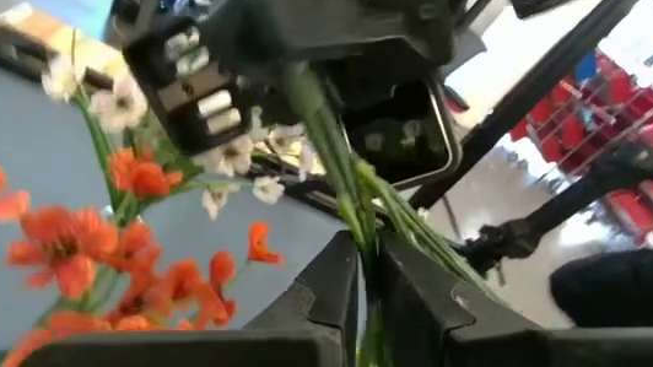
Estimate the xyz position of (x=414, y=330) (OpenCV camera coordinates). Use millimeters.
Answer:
(16, 26, 71)

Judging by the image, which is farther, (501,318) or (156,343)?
(501,318)

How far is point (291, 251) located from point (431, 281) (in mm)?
598

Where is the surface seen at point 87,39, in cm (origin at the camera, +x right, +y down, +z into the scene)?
(-43.4, -26.1, 71.9)

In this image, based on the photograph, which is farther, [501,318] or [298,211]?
[298,211]

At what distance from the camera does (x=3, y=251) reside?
408 millimetres

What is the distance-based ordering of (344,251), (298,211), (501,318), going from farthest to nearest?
(298,211), (344,251), (501,318)

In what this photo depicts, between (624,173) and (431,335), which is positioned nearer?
(431,335)

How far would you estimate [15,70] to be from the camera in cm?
57.1

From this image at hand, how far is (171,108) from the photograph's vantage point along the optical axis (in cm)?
17.6

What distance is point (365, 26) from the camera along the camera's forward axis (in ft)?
0.415

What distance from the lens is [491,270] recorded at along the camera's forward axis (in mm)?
938

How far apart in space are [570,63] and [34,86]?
2.649 feet

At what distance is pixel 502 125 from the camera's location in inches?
26.79

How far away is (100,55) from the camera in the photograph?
0.707 meters

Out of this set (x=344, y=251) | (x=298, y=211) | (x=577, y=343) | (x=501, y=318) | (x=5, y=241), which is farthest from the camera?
(x=298, y=211)

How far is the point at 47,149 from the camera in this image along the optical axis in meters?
0.519

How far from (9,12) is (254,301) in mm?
609

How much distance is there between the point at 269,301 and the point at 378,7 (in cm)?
50.1

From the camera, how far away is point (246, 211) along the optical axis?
25.91 inches

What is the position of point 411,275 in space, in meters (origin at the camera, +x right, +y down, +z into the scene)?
(0.017, 0.018, 0.077)

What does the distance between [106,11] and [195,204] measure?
89.65 inches

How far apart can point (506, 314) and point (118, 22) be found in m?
2.656
